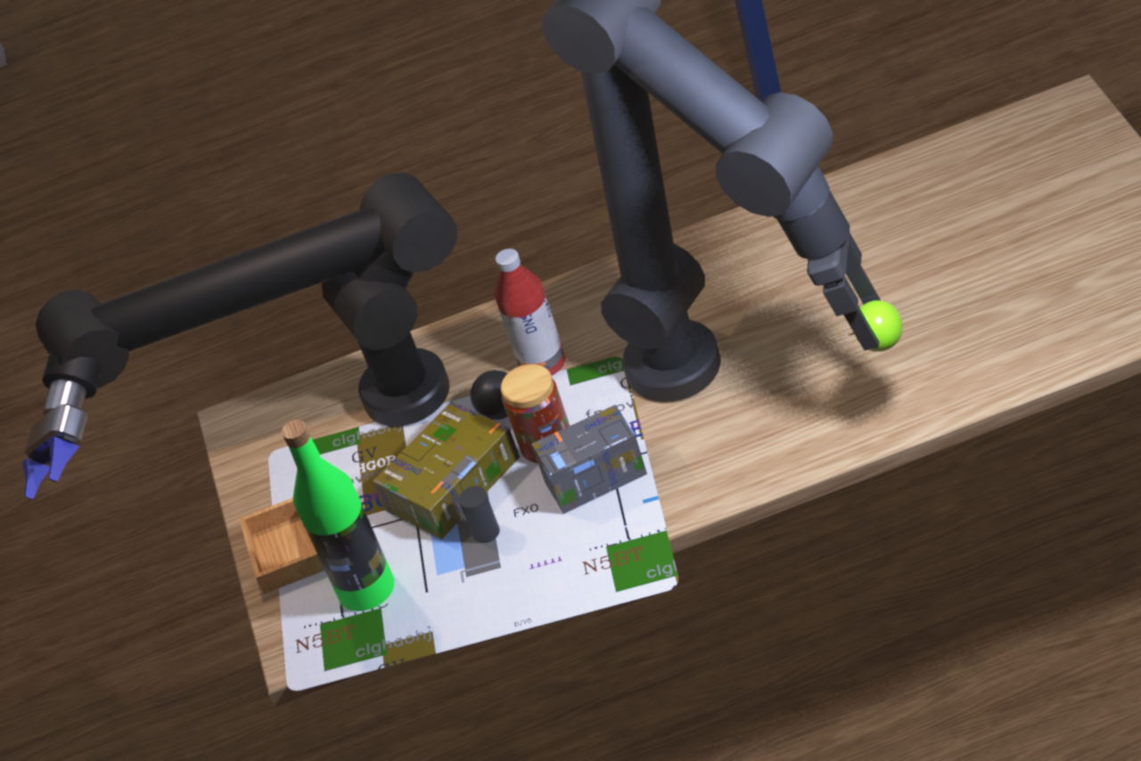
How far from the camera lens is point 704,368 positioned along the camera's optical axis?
3.073 meters

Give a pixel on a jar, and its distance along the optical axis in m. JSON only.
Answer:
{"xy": [532, 406], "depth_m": 2.989}

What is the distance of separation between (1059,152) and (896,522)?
77.5 cm

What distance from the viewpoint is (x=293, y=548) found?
3.057m

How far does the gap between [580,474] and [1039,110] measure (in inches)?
35.47

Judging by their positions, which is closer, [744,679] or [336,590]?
[336,590]

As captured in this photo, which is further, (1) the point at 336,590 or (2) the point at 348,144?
(2) the point at 348,144

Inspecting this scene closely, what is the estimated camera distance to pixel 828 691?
3.582 m

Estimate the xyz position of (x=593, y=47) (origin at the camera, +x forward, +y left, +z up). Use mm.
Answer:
(2659, -26, 378)

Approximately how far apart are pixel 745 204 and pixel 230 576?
5.425 ft

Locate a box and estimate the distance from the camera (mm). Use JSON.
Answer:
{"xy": [445, 468], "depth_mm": 3017}

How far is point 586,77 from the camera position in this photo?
273.3 centimetres

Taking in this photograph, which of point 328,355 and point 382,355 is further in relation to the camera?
point 328,355

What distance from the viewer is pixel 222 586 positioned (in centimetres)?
402.5

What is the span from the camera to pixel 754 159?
103.22 inches

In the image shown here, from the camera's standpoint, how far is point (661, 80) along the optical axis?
265.6 centimetres

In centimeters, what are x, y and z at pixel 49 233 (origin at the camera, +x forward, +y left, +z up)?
(483.2, 107.5, 30.4)

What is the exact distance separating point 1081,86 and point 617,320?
81.5 centimetres

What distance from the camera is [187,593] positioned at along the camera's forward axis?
13.232 ft
